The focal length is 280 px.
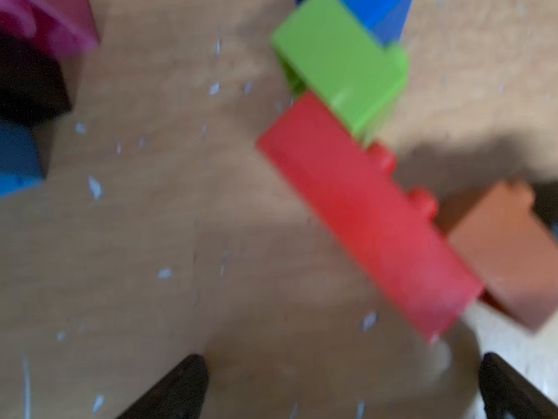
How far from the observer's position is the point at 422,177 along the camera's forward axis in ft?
0.295

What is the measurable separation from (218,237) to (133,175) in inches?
1.44

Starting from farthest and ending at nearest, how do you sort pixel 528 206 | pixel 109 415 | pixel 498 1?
pixel 109 415 > pixel 498 1 > pixel 528 206

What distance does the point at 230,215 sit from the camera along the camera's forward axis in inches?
4.09

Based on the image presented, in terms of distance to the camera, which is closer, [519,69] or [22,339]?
[519,69]

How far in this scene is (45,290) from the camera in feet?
0.383

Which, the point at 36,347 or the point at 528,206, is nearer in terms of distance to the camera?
the point at 528,206

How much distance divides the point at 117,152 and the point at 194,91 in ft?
0.110

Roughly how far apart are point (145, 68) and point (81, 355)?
9.7 cm

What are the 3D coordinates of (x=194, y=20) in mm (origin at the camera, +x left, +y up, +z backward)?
(29, 63, -107)

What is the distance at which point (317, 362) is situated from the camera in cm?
9.7

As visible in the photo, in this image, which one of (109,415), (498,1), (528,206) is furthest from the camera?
(109,415)

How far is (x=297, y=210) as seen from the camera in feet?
0.325

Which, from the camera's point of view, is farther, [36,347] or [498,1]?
[36,347]

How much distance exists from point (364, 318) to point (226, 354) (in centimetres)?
4.9

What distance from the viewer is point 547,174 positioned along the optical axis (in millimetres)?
81

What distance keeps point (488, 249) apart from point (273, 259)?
6.7cm

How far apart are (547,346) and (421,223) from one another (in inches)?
2.82

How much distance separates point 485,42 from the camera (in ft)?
0.279

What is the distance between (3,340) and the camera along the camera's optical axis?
4.70 inches

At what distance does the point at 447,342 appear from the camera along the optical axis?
8.8 cm

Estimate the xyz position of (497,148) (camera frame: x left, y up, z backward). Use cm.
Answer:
(-7.5, 2.0, -8.4)

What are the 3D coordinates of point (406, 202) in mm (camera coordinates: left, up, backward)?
(-32, 2, -66)
